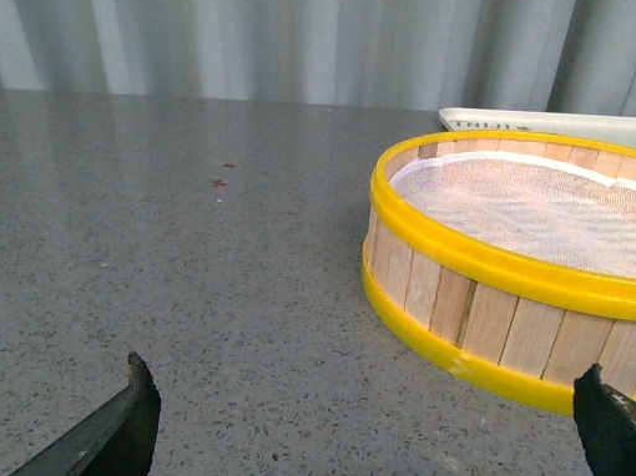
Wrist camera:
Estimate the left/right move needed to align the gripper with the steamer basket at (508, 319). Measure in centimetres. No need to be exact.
Right 7cm.
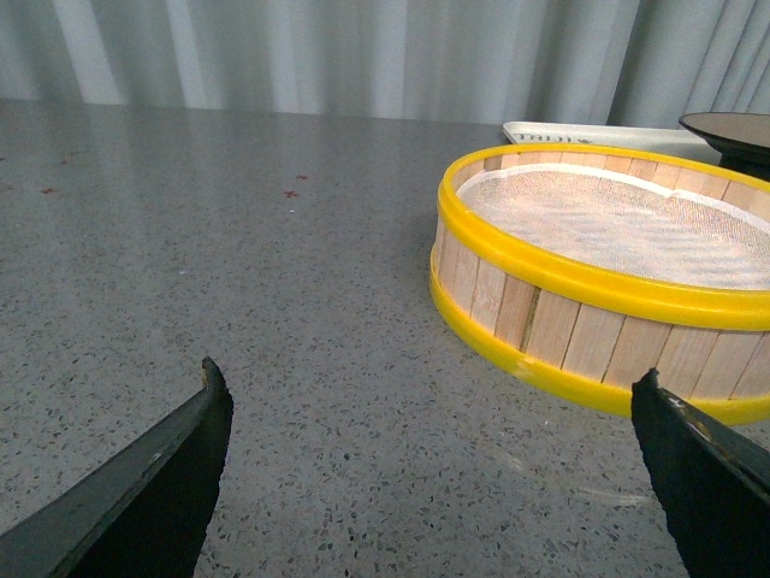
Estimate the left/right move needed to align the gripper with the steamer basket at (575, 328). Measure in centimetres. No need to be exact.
Right 7cm.
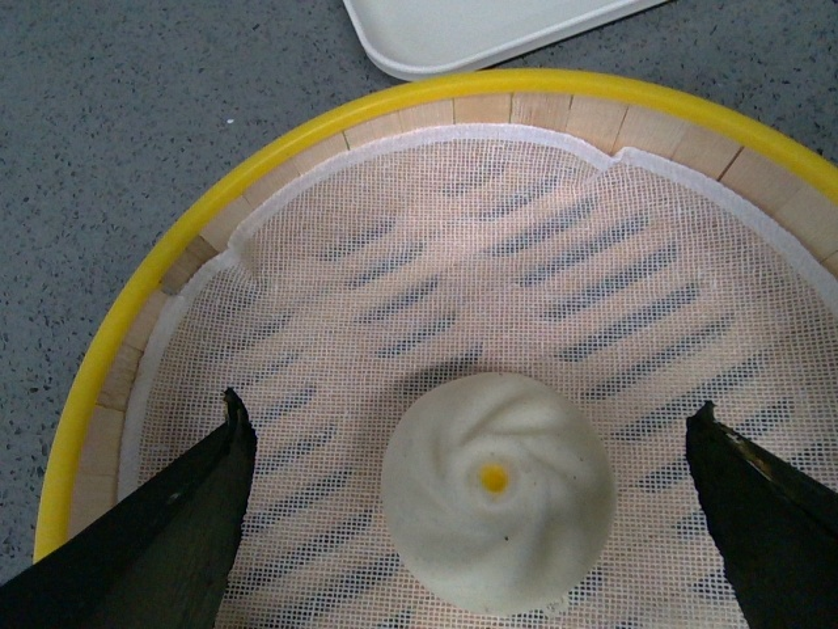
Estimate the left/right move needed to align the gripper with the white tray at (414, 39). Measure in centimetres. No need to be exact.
Left 1cm.
